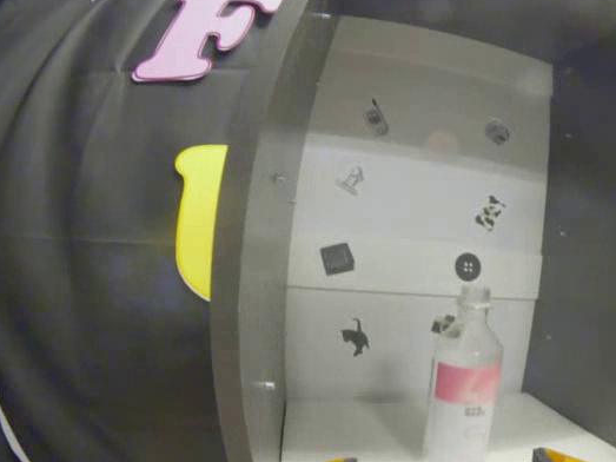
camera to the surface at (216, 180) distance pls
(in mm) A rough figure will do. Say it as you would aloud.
six hundred eighty millimetres

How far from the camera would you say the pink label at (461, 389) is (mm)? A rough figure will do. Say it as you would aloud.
two hundred fifty-eight millimetres

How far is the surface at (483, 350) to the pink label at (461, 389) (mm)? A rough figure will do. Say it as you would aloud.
forty-two millimetres

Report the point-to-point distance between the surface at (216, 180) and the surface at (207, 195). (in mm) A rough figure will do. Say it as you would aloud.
thirty-two millimetres

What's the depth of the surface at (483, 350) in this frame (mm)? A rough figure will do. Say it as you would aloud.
two hundred fifty-nine millimetres

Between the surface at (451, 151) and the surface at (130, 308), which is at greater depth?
the surface at (130, 308)

